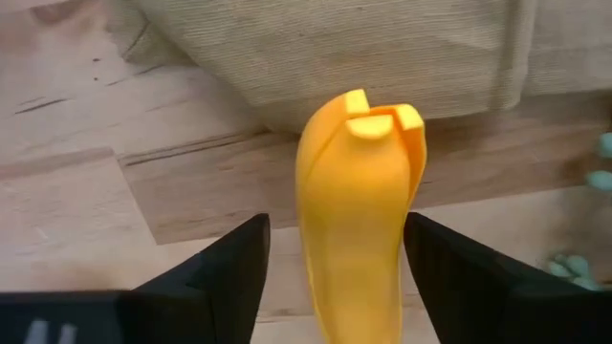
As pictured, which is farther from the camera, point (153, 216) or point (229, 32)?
point (153, 216)

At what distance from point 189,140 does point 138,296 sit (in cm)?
7.6

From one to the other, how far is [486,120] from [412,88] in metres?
0.04

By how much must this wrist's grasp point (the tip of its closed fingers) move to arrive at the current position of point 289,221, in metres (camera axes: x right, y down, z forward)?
(-0.020, 0.001, 0.013)

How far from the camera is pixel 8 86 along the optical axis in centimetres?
9.6

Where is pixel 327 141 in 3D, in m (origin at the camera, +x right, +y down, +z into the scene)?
(0.004, -0.007, 0.074)

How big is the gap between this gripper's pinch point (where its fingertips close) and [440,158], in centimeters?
4.4

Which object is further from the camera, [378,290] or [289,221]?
[289,221]

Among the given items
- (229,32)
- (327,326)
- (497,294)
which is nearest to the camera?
(497,294)

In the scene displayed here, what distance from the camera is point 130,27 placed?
91mm

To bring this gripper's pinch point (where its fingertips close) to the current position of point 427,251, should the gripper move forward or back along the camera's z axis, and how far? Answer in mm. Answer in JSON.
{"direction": "back", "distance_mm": 23}

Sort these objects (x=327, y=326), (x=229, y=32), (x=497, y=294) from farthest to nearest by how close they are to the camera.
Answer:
(x=327, y=326), (x=229, y=32), (x=497, y=294)

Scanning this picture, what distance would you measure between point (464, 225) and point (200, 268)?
10.6cm

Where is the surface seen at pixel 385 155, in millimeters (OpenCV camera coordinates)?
(17, -4, 73)

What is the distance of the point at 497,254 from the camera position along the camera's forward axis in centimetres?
7.2

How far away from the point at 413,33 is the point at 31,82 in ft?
0.39

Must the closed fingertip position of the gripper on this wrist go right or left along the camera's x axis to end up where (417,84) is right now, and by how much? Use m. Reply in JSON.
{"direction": "right", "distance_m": 0.021}

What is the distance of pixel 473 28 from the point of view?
0.289ft

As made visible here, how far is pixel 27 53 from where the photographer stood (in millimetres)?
92

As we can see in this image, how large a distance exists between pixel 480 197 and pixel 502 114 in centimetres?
3.4

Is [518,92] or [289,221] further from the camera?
[289,221]

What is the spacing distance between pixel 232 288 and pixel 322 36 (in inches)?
2.76

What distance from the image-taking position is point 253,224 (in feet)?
0.31

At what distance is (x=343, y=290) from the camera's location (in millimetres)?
97

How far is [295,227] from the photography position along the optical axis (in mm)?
124

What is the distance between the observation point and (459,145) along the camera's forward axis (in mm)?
112

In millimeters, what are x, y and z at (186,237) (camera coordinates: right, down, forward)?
(-50, 26, 123)
